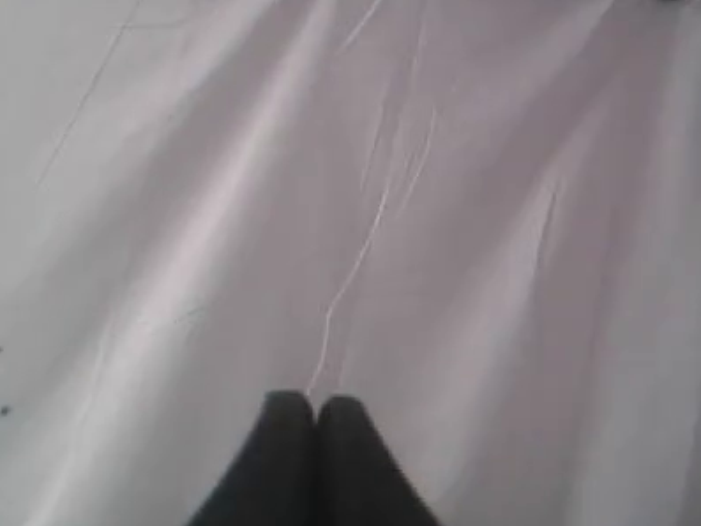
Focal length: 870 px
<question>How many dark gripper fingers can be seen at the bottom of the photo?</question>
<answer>There are two dark gripper fingers.</answer>
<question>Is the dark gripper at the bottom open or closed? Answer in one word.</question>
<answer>Closed</answer>
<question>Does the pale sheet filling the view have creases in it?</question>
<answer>Yes, the pale sheet has several creases running across it.</answer>
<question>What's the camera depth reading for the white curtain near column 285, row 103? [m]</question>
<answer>0.508 m</answer>
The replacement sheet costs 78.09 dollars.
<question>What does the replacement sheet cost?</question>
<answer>The replacement sheet costs 78.09 dollars.</answer>
